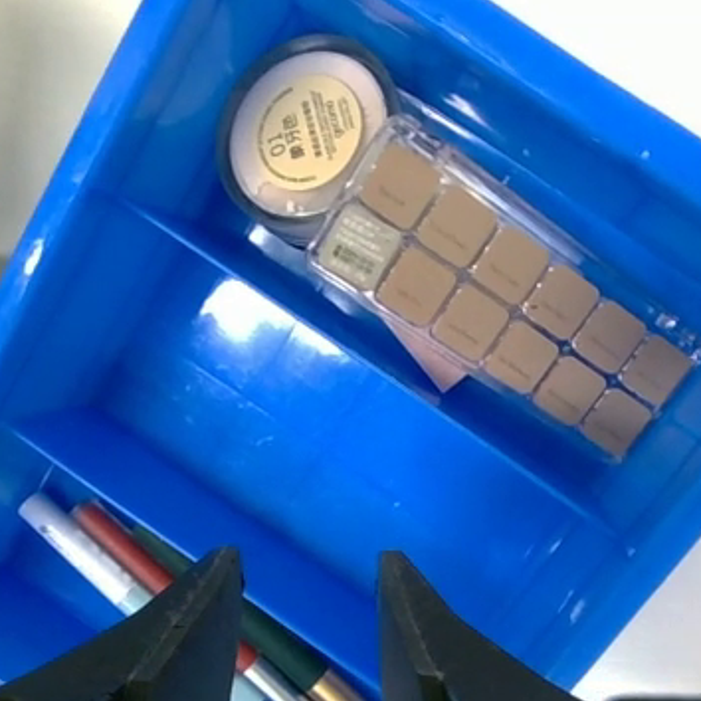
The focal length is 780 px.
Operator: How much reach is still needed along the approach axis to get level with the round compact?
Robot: Looks like 0.159 m.
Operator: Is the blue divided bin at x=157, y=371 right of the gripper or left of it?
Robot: From what I can see, left.
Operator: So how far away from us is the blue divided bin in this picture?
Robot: It's roughly 0.298 m from the lens.
